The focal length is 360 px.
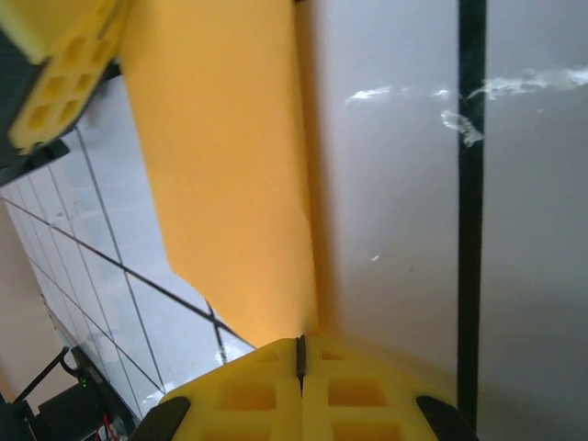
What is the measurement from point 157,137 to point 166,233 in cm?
4.2

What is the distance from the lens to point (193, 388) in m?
0.067

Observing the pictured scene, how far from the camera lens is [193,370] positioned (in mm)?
189

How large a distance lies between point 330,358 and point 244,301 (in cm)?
4.5

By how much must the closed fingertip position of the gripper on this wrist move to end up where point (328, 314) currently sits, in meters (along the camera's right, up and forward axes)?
(0.007, 0.011, 0.001)

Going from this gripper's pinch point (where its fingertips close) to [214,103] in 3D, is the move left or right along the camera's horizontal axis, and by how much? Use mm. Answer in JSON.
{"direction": "left", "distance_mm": 23}

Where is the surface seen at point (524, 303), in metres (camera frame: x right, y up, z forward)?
(0.038, -0.013, 0.059)

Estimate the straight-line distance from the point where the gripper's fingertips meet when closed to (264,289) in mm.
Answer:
23

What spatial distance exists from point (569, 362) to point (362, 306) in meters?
0.040

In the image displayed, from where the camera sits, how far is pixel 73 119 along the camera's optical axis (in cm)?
12.8

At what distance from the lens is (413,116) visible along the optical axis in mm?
62

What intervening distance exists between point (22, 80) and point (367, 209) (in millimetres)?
88

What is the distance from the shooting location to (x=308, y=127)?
77 mm

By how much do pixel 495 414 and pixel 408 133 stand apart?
0.186 feet

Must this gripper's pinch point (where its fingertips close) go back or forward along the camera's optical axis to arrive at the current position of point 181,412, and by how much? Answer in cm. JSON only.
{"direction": "back", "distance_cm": 3.4}

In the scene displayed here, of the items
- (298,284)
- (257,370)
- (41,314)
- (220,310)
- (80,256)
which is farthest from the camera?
(41,314)

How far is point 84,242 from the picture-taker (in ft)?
0.877

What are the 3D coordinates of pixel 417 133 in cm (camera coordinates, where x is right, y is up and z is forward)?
(2.1, 1.6, 6.2)

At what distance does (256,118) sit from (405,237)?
43 millimetres

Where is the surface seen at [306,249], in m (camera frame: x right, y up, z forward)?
(0.003, -0.006, 0.087)

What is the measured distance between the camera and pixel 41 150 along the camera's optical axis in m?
0.139

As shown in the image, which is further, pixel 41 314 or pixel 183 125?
pixel 41 314

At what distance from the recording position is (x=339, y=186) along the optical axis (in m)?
0.078

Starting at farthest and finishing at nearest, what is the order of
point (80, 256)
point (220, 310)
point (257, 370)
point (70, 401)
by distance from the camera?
point (70, 401)
point (80, 256)
point (220, 310)
point (257, 370)

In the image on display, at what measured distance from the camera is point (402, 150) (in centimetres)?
6.5

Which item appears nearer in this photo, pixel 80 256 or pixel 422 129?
pixel 422 129

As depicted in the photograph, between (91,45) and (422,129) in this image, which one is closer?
(422,129)
